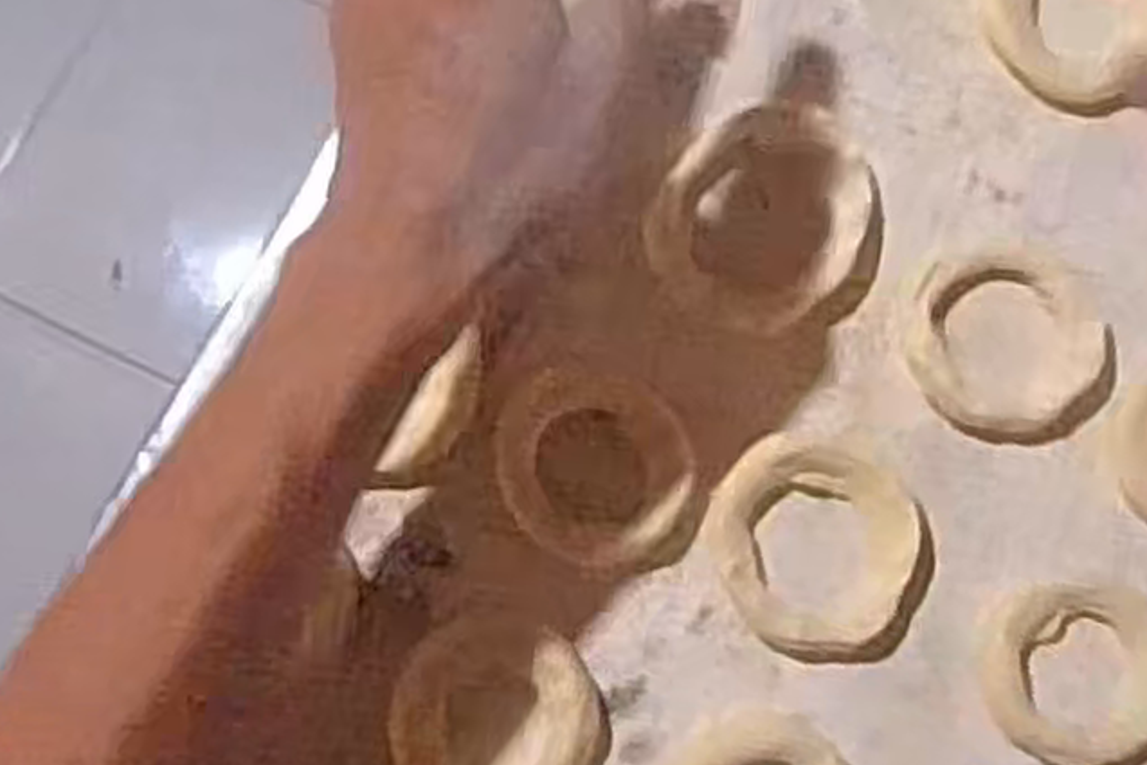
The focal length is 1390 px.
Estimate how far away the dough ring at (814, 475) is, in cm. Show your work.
Opposite edges: (819, 438), (819, 662)
True size ≈ 6.9 cm
Apparent size = 662 − 438 = 224 px
Depth = focal length × true size ÷ apparent size = 1390 × 6.9 ÷ 224 = 42.8 cm
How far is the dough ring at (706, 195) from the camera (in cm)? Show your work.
Opposite edges: (642, 220), (880, 220)
True size ≈ 7.5 cm
Apparent size = 880 − 642 = 238 px
Depth = focal length × true size ÷ apparent size = 1390 × 7.5 ÷ 238 = 43.8 cm
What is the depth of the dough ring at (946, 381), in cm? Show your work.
Opposite edges: (907, 347), (1115, 348)
True size ≈ 6.6 cm
Apparent size = √((1115 − 907)² + (348 − 347)²) = 208 px
Depth = focal length × true size ÷ apparent size = 1390 × 6.6 ÷ 208 = 44.1 cm
